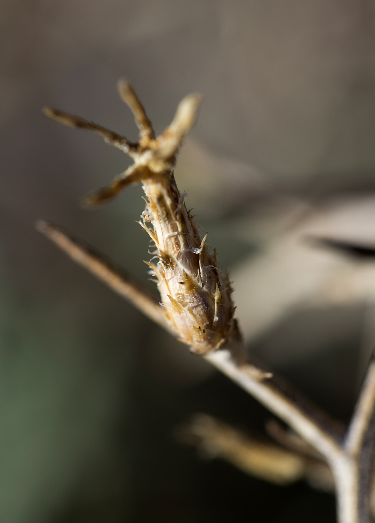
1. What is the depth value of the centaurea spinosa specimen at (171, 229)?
2.4 cm
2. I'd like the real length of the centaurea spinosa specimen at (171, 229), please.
1.2 cm
